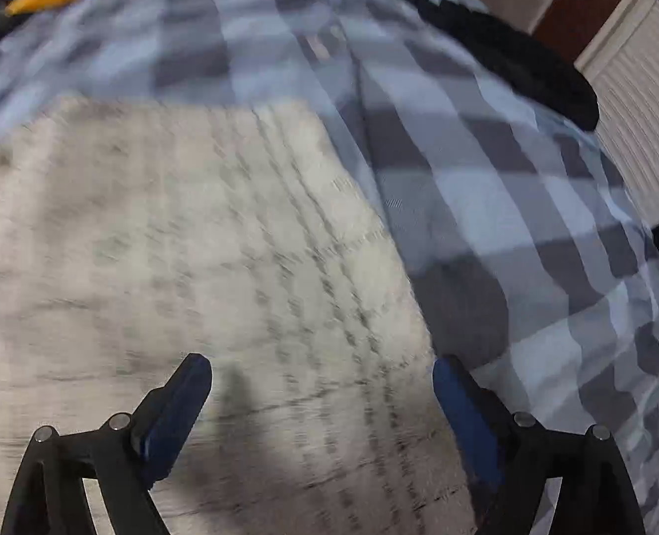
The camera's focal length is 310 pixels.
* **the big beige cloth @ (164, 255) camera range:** 18.2 cm
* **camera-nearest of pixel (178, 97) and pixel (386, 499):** pixel (386, 499)
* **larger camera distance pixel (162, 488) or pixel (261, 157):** pixel (261, 157)
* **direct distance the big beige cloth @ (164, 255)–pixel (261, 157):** 10.6 cm
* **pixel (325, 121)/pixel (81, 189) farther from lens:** pixel (325, 121)
